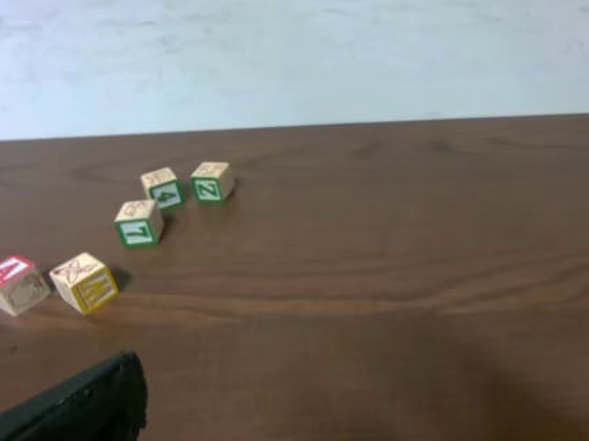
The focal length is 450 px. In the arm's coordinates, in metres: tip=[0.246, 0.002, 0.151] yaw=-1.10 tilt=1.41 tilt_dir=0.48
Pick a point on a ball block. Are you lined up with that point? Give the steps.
Ball block: at (13, 283)
Where the gripper would land if lowered straight down: below the image
Gap right in the image ≈ -0.270 m
Gap up in the image ≈ 0.193 m
Image right, in the arm's axes = (cos(yaw), sin(yaw)) = (cos(-1.10), sin(-1.10)) = (0.454, -0.891)
Image up, in the arm's axes = (-sin(yaw), cos(yaw)) = (0.891, 0.454)
Move = gap right × image right + gap up × image up = -0.270 × (0.454, -0.891) + 0.193 × (0.891, 0.454) = (0.049, 0.328) m
Goal = tip + move = (0.246, 0.002) + (0.049, 0.328) = (0.295, 0.330) m
Distance to move = √(0.049² + 0.328²) = 0.332 m
Lined up (within 0.02 m)? 0.332 ≥ 0.02, so no
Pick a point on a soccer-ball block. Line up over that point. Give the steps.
Soccer-ball block: at (137, 221)
Where the gripper would land if lowered straight down: below the image
Gap right in the image ≈ -0.206 m
Gap up in the image ≈ 0.270 m
Image right, in the arm's axes = (cos(yaw), sin(yaw)) = (cos(-1.10), sin(-1.10)) = (0.454, -0.891)
Image up, in the arm's axes = (-sin(yaw), cos(yaw)) = (0.891, 0.454)
Move = gap right × image right + gap up × image up = -0.206 × (0.454, -0.891) + 0.270 × (0.891, 0.454) = (0.147, 0.306) m
Goal = tip + move = (0.246, 0.002) + (0.147, 0.306) = (0.393, 0.308) m
Distance to move = √(0.147² + 0.306²) = 0.339 m
Lined up before moving (within 0.02 m)? 0.339 ≥ 0.02, so no
